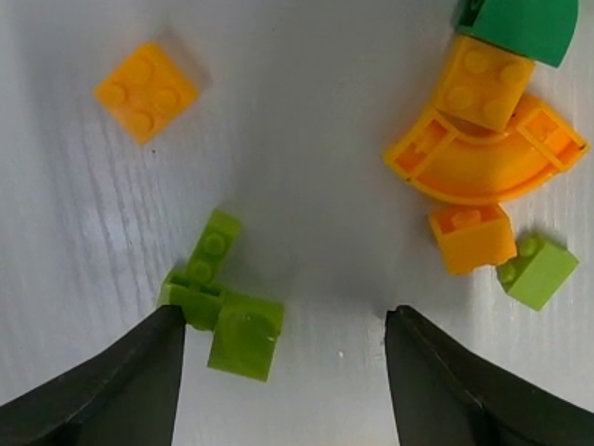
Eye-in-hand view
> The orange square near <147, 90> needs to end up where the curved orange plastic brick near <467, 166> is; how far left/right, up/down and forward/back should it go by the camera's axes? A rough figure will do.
7 centimetres to the right / 2 centimetres down / 0 centimetres forward
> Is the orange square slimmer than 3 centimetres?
yes
